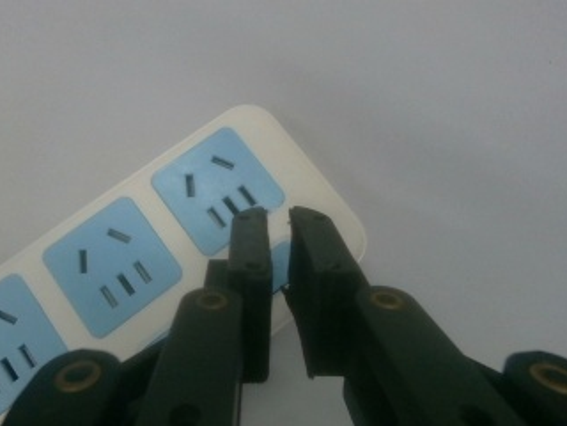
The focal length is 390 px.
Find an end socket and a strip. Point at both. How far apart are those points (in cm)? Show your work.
End socket: pixel (217, 189), depth ≈ 13.0 cm
Strip: pixel (108, 267), depth ≈ 12.3 cm
Difference across the image ≈ 4.2 cm
Depth difference = 13.0 - 12.3 = 0.7 cm
Total distance = sqrt(difference across the image^2 + depth difference^2) = sqrt(4.2^2 + 0.7^2) = 4.3 cm
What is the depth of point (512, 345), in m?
0.15
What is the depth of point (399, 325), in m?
0.07
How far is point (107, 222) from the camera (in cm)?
12.6
